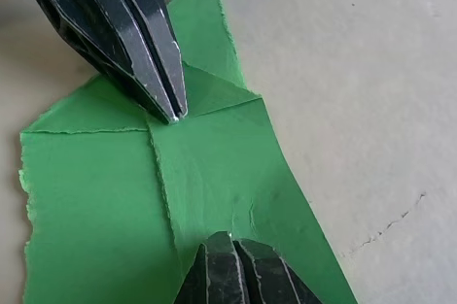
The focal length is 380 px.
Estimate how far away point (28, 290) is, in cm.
10.1
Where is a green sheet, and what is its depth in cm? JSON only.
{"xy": [128, 189], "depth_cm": 11.4}
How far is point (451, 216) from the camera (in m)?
0.113
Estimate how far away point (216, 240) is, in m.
0.088
